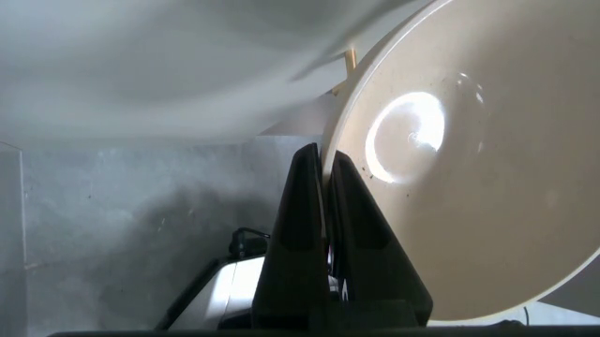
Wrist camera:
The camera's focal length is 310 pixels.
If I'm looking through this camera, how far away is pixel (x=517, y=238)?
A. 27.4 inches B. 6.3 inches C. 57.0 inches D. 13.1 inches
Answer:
B
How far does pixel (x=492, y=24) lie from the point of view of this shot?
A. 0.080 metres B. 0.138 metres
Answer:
B
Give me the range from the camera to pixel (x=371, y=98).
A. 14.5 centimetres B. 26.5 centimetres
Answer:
A
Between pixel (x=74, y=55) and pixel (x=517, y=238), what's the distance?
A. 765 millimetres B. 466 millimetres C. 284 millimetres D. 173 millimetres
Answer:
C
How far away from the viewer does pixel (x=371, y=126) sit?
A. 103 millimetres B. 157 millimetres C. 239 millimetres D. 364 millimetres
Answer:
B
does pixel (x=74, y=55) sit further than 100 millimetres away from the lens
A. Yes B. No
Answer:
A
